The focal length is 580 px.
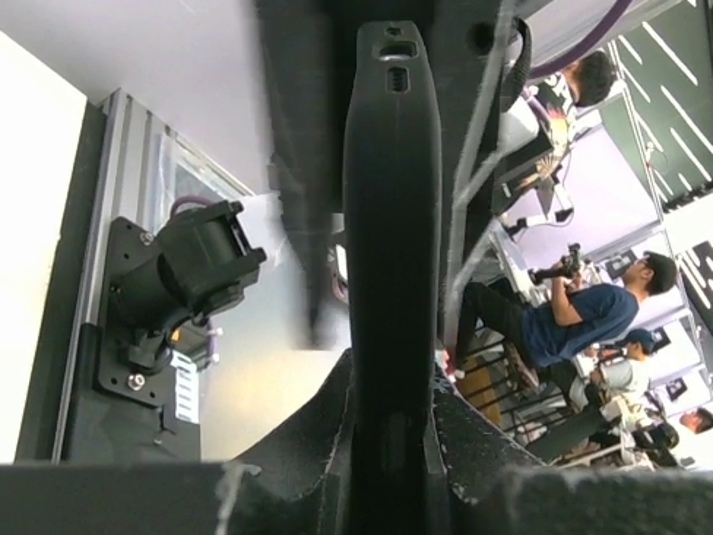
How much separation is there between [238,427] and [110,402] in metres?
0.158

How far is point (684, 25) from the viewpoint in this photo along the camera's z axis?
410.7 centimetres

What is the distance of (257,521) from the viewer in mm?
38

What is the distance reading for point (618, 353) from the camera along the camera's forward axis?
4231mm

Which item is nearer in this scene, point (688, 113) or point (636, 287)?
point (636, 287)

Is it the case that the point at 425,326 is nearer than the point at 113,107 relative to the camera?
Yes

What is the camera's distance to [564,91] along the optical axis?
1.972m

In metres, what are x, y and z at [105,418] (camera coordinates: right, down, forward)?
(-0.206, 0.125, 0.482)

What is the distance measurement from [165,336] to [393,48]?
1.708 ft

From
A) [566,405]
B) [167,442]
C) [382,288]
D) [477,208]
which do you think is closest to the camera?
[382,288]

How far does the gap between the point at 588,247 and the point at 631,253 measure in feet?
1.073

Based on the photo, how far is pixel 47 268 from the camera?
511 mm

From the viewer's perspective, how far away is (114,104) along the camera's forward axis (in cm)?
71.9

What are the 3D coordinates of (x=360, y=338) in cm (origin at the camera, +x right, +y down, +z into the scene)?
(0.1, 1.0, 8.2)

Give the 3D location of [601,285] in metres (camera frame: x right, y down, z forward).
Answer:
(1.329, 0.099, 3.018)

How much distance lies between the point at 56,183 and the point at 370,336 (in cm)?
57.0

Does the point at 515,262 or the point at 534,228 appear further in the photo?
the point at 534,228

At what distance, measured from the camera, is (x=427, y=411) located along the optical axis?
8.8cm

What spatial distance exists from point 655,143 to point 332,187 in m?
5.118

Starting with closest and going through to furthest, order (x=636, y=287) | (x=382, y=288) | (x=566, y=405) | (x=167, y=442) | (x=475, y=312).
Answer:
(x=382, y=288)
(x=167, y=442)
(x=636, y=287)
(x=475, y=312)
(x=566, y=405)

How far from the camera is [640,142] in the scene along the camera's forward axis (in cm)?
396.0

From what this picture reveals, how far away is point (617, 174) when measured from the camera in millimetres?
4050

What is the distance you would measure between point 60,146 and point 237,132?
0.868 feet
